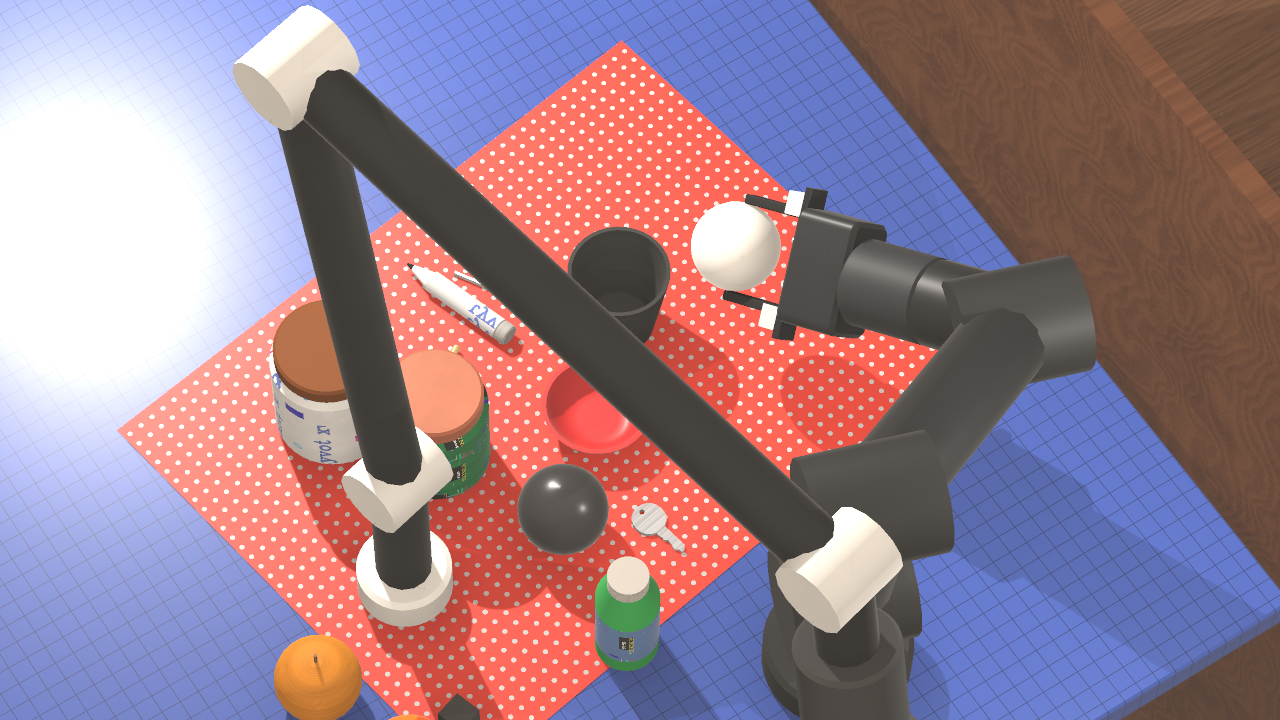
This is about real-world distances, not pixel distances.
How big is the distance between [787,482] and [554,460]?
0.623 meters

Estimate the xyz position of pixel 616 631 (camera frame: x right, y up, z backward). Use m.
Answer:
(-0.017, -0.193, -3.234)

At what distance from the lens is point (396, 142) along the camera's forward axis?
2.773m

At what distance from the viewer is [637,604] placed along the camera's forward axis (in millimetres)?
3213

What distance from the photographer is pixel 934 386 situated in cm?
307.6

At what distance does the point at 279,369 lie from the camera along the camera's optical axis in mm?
3284

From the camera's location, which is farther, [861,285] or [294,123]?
[861,285]

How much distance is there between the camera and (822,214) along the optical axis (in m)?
3.274

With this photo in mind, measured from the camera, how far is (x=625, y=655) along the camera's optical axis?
10.713ft

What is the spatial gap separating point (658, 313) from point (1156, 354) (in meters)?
0.451

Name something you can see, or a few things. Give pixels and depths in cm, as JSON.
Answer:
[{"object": "bottle", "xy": [627, 615], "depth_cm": 321.7}, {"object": "ball", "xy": [563, 509], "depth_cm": 328.0}]

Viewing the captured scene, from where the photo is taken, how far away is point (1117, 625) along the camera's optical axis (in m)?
3.311

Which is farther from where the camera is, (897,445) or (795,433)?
(795,433)

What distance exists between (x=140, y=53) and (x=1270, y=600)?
3.178 feet

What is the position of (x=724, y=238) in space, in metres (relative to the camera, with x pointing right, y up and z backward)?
(0.061, 0.088, -3.309)

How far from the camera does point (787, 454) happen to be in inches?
132.91

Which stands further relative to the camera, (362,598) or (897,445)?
(362,598)

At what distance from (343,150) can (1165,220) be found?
89.7cm
